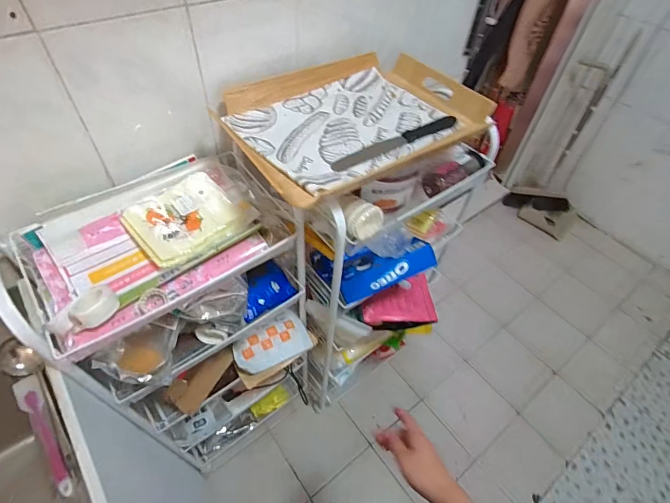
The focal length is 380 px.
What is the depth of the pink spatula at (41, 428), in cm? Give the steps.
Edge pixels: (23, 377), (63, 497)
Real size across the view ≈ 19.1 cm
Apparent size = √((63 - 23)² + (497 - 377)²) = 126 px
Depth = focal length × real size / apparent size = 380 × 19.1 / 126 = 57.6 cm
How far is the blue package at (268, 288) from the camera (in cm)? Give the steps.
Edge pixels: (244, 320), (296, 289)
Real size across the view ≈ 12.8 cm
Apparent size = √((296 - 244)² + (320 - 289)²) = 61 px
Depth = focal length × real size / apparent size = 380 × 12.8 / 61 = 79.7 cm
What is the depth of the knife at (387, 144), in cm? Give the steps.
Edge pixels: (331, 168), (456, 118)
Real size across the view ≈ 22.8 cm
Apparent size = √((456 - 331)² + (168 - 118)²) = 135 px
Depth = focal length × real size / apparent size = 380 × 22.8 / 135 = 64.2 cm
